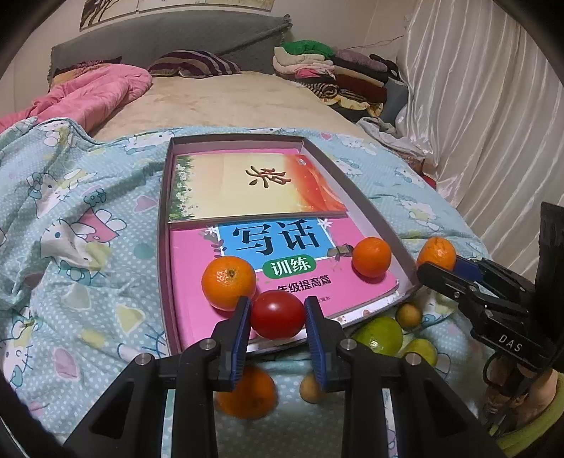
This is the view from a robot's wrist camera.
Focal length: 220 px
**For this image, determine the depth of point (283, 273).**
7.4 in from the camera.

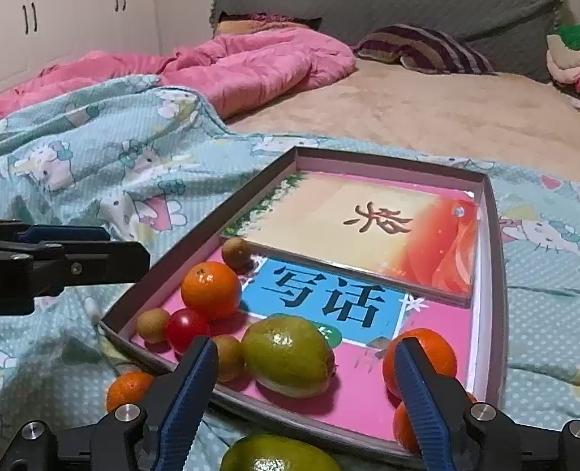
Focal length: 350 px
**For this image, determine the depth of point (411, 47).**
49.1 in from the camera.

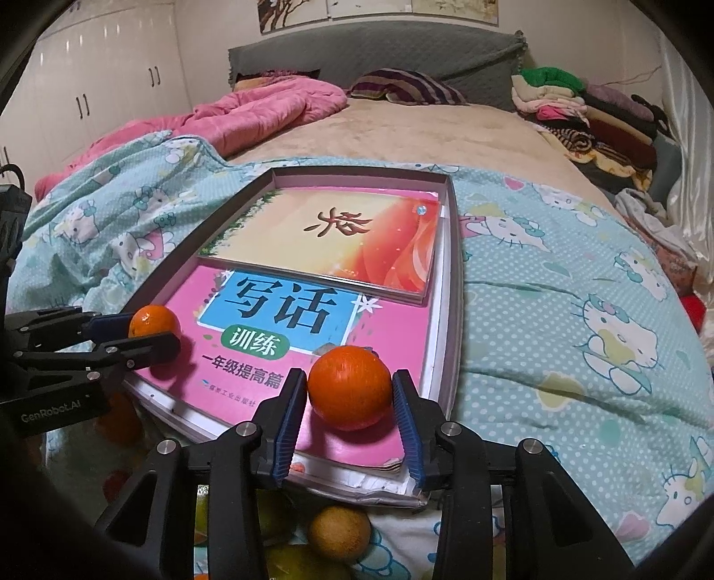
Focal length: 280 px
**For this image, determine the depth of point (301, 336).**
6.7 in from the camera.

